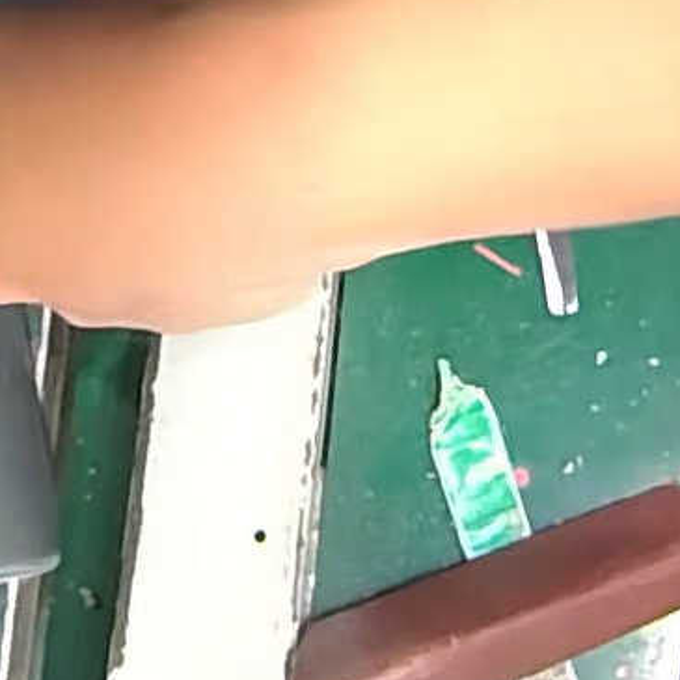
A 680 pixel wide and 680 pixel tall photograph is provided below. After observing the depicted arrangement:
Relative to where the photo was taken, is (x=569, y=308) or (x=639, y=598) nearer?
(x=639, y=598)

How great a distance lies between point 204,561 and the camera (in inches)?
12.20

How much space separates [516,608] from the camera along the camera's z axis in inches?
10.93

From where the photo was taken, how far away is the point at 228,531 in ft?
1.019

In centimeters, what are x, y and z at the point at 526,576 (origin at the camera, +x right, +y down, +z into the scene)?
(4.7, 6.0, 28.2)

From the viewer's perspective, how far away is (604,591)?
0.910 ft

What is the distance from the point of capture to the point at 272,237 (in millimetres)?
166

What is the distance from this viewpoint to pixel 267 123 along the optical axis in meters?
0.149

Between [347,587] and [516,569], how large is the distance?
0.170 ft

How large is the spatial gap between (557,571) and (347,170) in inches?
6.45

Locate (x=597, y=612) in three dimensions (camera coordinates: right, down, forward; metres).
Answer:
(0.067, 0.070, 0.287)

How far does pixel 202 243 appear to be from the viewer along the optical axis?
0.174m

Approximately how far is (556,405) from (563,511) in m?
0.030

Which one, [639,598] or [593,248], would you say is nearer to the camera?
[639,598]

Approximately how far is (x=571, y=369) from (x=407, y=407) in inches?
1.90

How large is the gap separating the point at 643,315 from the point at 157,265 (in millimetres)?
176

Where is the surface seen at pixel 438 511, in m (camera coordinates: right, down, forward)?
(0.028, 0.047, 0.311)

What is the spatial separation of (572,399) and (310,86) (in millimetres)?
192

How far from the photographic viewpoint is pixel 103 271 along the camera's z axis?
0.192 meters

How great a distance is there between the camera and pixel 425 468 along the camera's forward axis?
0.313 metres
